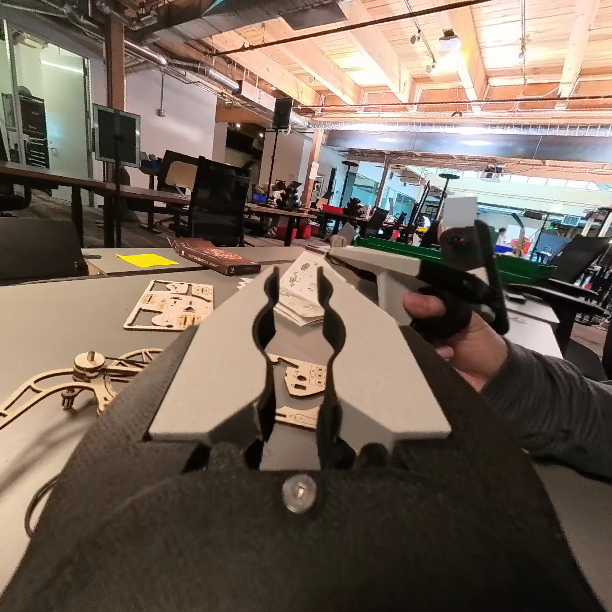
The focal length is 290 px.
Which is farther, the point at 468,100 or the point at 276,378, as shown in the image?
the point at 468,100

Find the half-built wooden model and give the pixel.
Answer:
(72, 381)

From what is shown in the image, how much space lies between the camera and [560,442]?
0.23m

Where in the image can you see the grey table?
(36, 326)

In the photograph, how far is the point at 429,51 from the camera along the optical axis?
14.331ft

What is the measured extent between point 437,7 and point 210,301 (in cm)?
420.7

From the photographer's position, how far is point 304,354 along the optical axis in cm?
32.4

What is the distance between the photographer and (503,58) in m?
4.28

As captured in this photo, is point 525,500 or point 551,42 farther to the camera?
point 551,42

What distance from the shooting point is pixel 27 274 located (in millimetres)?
417

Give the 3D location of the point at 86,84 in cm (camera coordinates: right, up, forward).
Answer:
(-368.4, 371.2, 465.3)

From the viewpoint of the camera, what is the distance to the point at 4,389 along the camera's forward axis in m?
0.20

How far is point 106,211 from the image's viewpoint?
222.2 cm

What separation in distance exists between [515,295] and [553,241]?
5.50 m

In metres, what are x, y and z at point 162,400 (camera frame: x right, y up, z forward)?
(-0.035, -0.023, 0.070)

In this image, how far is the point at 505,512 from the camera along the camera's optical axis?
53 millimetres

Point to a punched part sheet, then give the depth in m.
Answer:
(172, 306), 0.365 m

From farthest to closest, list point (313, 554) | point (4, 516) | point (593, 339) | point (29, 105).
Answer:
point (29, 105) > point (593, 339) > point (4, 516) > point (313, 554)

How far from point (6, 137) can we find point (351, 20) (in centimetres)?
554.0

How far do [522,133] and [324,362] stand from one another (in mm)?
6428
